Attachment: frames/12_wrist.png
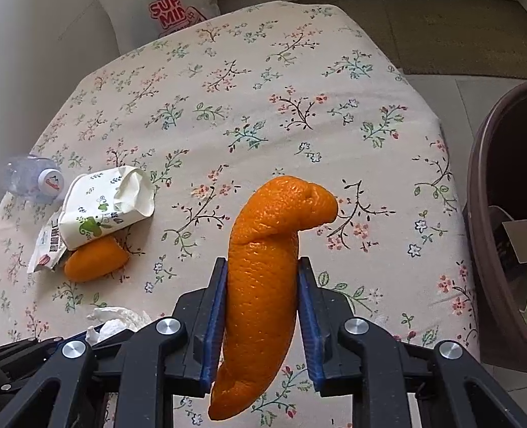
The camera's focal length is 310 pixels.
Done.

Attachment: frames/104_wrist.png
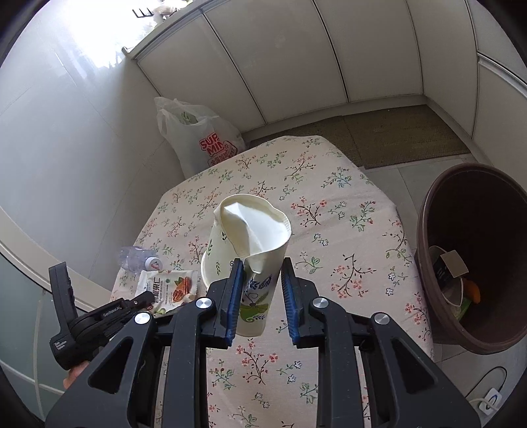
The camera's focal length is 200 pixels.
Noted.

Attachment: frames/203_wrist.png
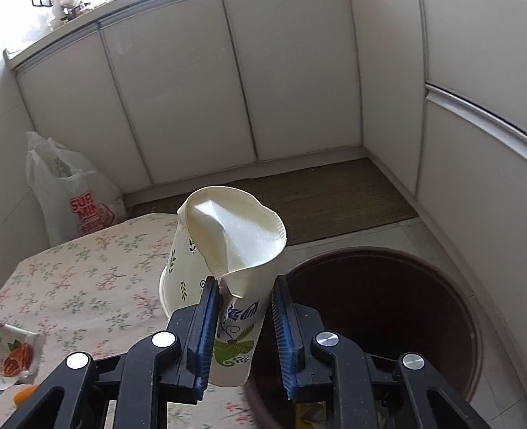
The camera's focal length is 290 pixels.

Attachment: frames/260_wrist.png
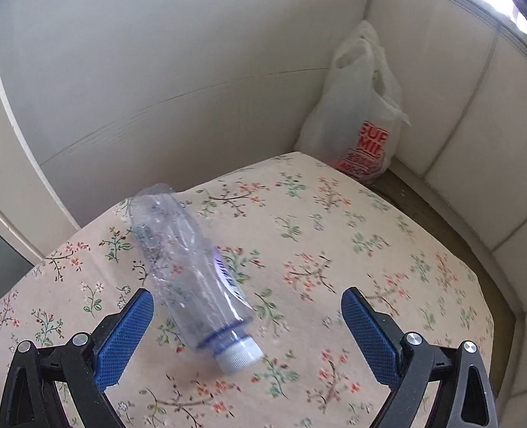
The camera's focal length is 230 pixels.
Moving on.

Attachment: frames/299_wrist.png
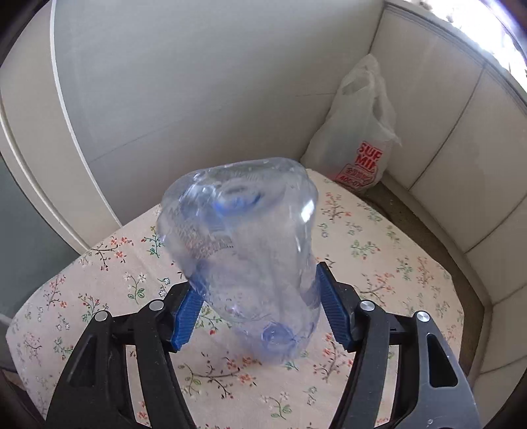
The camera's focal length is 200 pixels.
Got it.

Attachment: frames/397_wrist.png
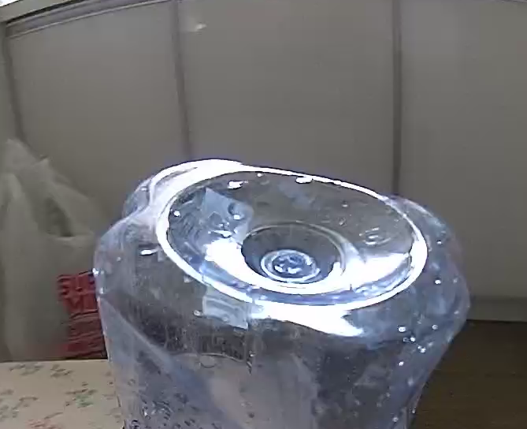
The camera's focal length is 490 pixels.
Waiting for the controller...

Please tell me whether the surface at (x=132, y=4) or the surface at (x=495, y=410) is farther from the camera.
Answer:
the surface at (x=132, y=4)
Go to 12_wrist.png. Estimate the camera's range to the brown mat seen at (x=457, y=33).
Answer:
572mm
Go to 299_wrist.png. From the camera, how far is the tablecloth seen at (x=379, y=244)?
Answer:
289mm
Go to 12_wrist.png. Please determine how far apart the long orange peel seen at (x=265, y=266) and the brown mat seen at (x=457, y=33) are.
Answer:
817mm
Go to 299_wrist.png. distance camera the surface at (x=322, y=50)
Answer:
388mm
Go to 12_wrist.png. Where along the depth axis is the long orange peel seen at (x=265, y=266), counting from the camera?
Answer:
105mm
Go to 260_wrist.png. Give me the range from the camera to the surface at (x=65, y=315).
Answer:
149mm
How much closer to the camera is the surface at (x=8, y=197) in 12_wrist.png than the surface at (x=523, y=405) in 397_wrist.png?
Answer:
370mm
